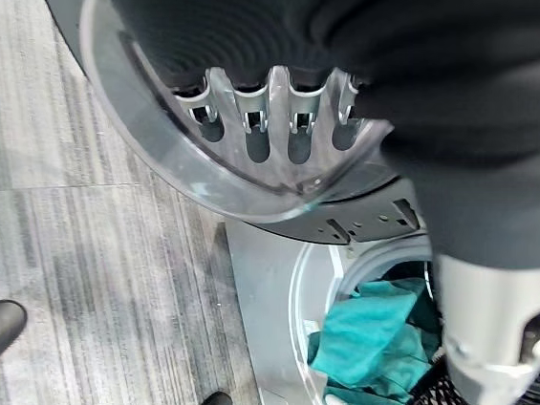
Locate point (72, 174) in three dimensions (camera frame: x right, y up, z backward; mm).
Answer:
(-319, 45, -491)

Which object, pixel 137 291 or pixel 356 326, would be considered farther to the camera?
pixel 137 291

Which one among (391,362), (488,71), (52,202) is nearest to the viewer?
(488,71)

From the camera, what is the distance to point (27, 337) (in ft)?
1.358

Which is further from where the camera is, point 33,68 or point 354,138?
point 33,68

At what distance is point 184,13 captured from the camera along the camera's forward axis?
0.204ft

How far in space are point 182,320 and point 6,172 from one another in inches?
14.01

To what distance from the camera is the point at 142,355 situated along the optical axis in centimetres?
49.3

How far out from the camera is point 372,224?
0.313m

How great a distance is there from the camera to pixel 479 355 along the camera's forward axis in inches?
3.35

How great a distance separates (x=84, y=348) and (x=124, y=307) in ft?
0.249

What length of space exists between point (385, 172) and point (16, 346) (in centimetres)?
52.0

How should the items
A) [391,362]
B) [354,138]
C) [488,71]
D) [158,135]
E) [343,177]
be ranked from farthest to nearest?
1. [391,362]
2. [158,135]
3. [343,177]
4. [354,138]
5. [488,71]

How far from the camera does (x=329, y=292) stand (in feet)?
1.416

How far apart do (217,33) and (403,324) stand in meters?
0.396

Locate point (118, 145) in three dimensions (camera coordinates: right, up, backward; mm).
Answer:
(-268, 100, -541)

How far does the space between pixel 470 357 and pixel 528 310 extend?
31 mm

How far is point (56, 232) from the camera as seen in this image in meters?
0.461

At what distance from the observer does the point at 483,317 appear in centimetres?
7.5

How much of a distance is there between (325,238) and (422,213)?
1.017 ft

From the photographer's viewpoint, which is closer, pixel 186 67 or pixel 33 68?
pixel 186 67

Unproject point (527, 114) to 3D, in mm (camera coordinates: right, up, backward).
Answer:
(36, 13, -41)

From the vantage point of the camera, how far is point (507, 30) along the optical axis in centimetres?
3.6
